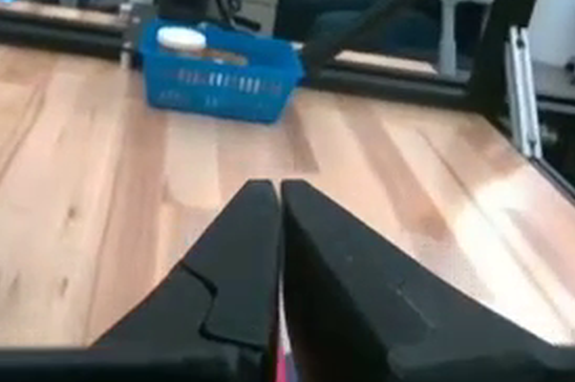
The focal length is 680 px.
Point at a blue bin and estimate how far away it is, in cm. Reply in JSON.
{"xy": [192, 85], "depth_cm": 64.0}
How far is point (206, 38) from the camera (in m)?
0.72
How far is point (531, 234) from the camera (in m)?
0.54
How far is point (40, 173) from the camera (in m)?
0.50
